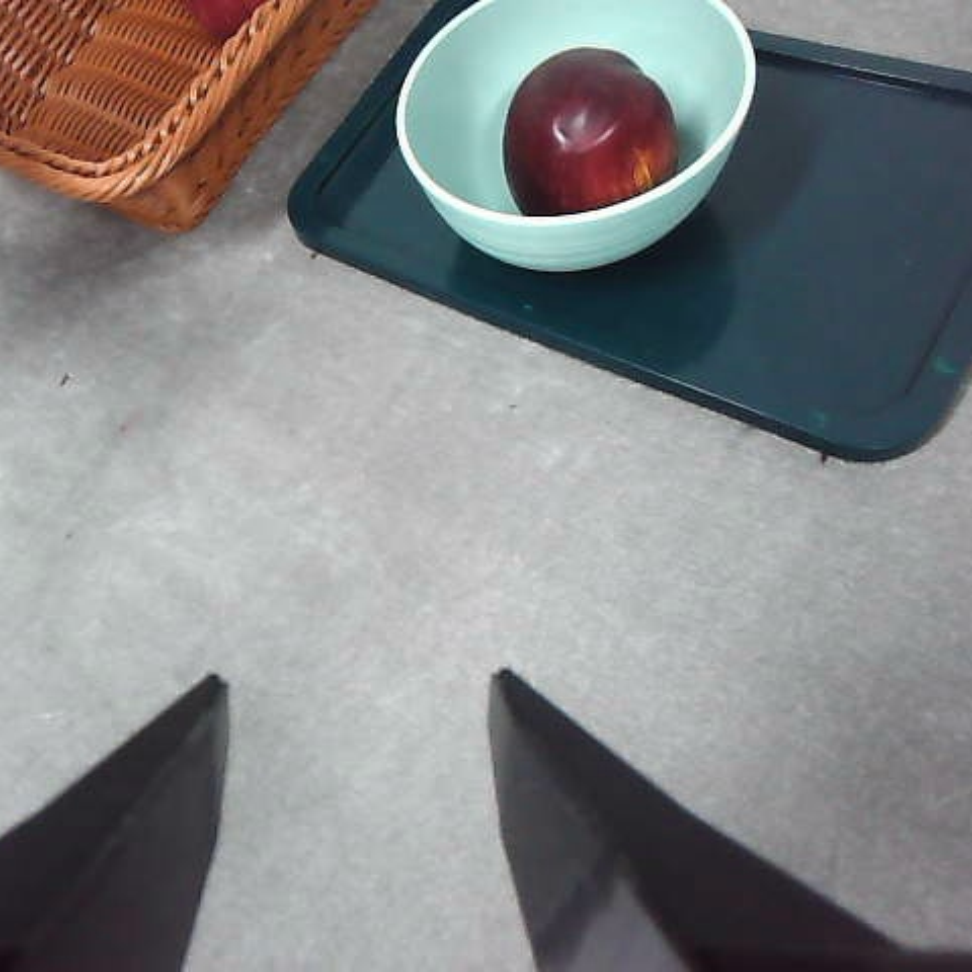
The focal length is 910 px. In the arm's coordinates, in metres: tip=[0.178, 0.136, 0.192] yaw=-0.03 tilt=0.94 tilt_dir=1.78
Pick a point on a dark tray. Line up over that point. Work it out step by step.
Dark tray: at (813, 308)
Going straight down, the gripper lands at: (540, 876)
Gap right in the picture ≈ 0.112 m
Gap up in the picture ≈ 0.176 m
Picture right, in the arm's axes = (cos(yaw), sin(yaw)) = (cos(-0.03), sin(-0.03)) = (1.000, -0.030)
Picture up, in the arm's axes = (-sin(yaw), cos(yaw)) = (0.030, 1.000)
Move = gap right × picture right + gap up × picture up = 0.112 × (1.000, -0.030) + 0.176 × (0.030, 1.000) = (0.117, 0.173) m
Goal = tip + move = (0.178, 0.136) + (0.117, 0.173) = (0.295, 0.309) m
Length of the move = √(0.117² + 0.173²) = 0.209 m
Lined up before moving (within 0.02 m)? 0.209 ≥ 0.02, so no
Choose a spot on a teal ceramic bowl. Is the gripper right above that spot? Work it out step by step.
Teal ceramic bowl: at (691, 45)
Going straight down, the gripper lands at: (540, 876)
Gap right in the picture ≈ 0.088 m
Gap up in the picture ≈ 0.267 m
Picture right, in the arm's axes = (cos(yaw), sin(yaw)) = (cos(-0.03), sin(-0.03)) = (1.000, -0.030)
Picture up, in the arm's axes = (-sin(yaw), cos(yaw)) = (0.030, 1.000)
Move = gap right × picture right + gap up × picture up = 0.088 × (1.000, -0.030) + 0.267 × (0.030, 1.000) = (0.096, 0.264) m
Goal = tip + move = (0.178, 0.136) + (0.096, 0.264) = (0.274, 0.400) m
Length of the move = √(0.096² + 0.264²) = 0.281 m
Lined up (within 0.02 m)? 0.281 ≥ 0.02, so no
